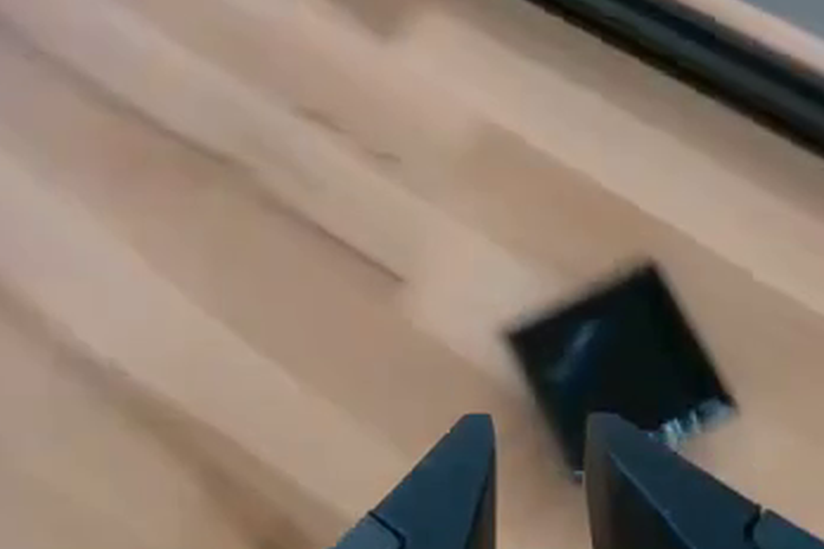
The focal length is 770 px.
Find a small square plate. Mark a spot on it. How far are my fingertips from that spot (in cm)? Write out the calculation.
Where the fingertips would meet: at (559, 453), depth ≈ 10.9 cm
Small square plate: at (612, 356), depth ≈ 27.9 cm
Forward = object depth − fingertip depth = 27.9 − 10.9 = 17.0 cm
Right of the fingertips ≈ 3.6 cm
Down from the fingertips ≈ -0.6 cm
Distance = √(forward² + right² + down²) = √(17.0² + 3.6² + (-0.6)²) = 17.4 cm
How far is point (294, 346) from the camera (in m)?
0.312
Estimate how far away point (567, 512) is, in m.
0.279
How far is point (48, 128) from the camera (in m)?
0.357
